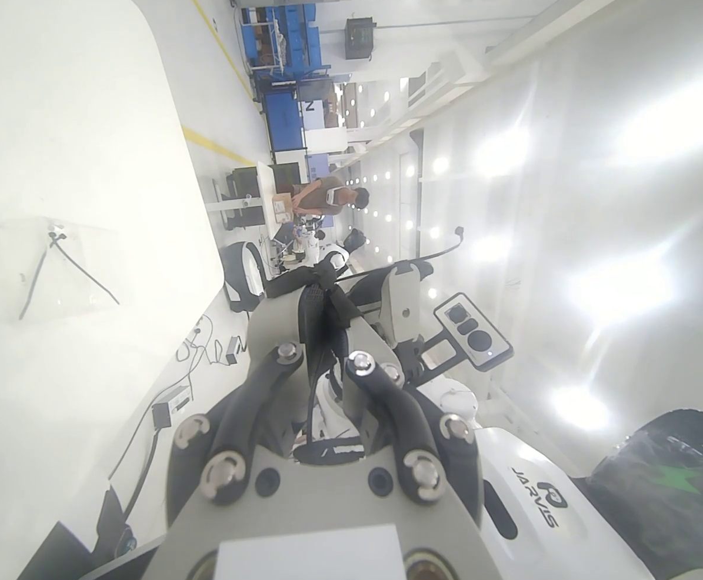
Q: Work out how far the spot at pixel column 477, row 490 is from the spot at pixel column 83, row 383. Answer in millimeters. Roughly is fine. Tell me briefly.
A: My estimate is 395 millimetres.
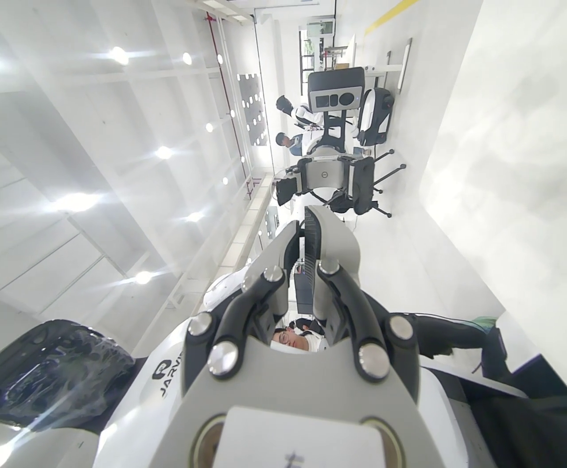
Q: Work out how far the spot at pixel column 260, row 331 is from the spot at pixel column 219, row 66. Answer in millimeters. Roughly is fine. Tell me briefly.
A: My estimate is 7300 millimetres.
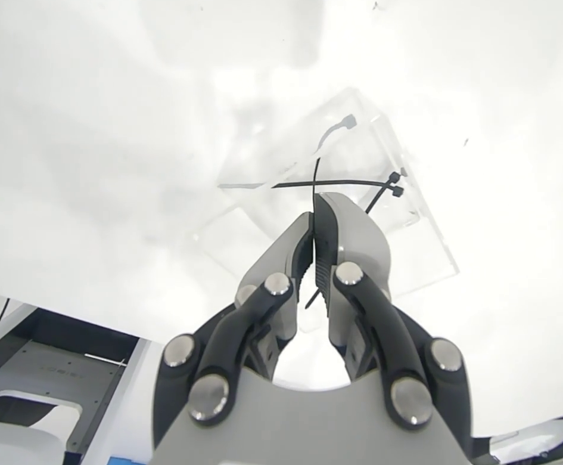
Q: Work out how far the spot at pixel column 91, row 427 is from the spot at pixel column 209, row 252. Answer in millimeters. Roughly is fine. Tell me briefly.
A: My estimate is 429 millimetres.
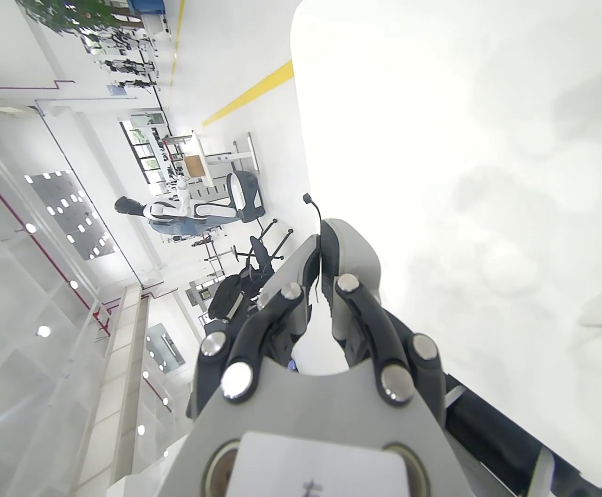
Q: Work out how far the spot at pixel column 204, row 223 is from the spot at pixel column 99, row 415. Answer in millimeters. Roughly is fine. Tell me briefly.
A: My estimate is 4463 millimetres.
